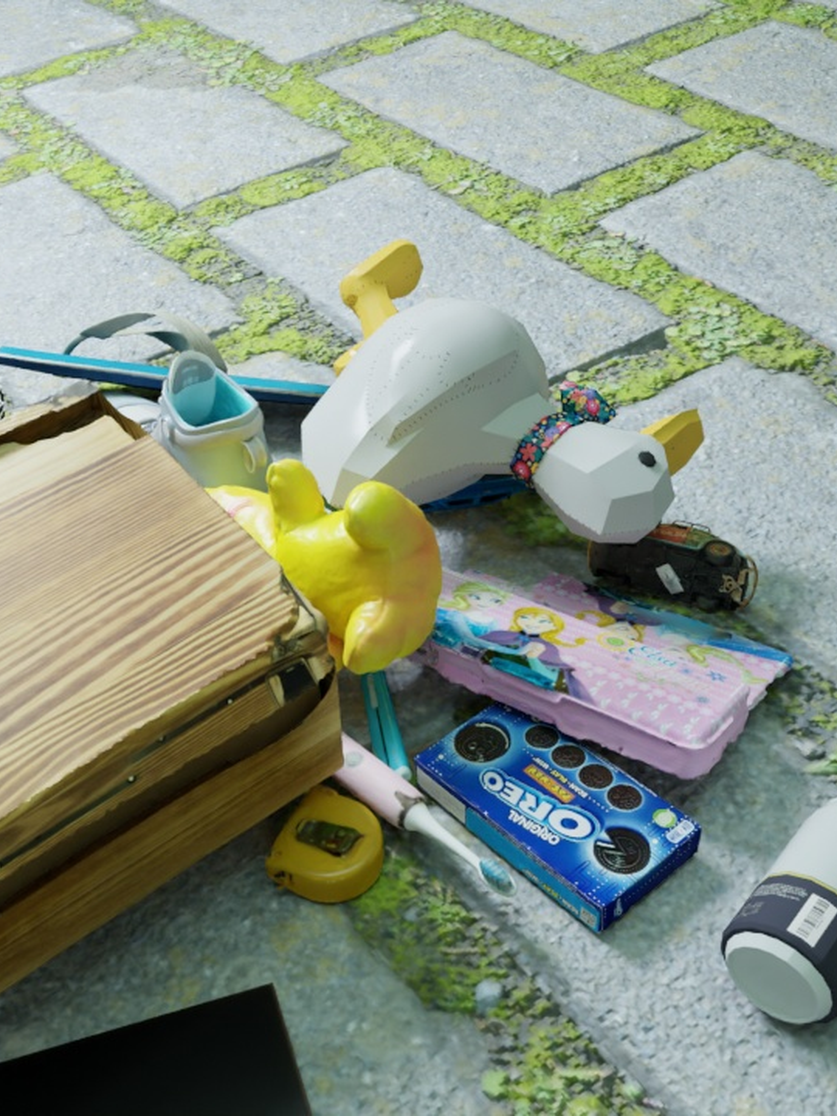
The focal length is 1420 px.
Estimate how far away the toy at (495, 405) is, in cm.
95.0
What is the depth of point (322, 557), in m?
0.842
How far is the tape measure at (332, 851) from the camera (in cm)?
80.7
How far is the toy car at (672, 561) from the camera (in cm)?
95.5
